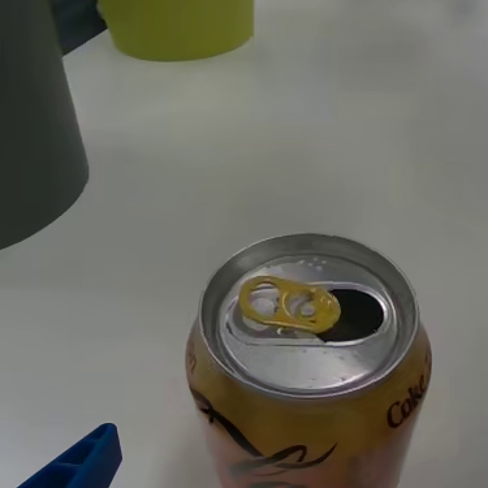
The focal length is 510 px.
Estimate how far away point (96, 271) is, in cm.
31.6
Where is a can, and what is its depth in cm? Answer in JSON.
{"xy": [311, 385], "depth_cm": 11.7}
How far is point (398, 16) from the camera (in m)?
0.612
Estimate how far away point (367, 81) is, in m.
0.494
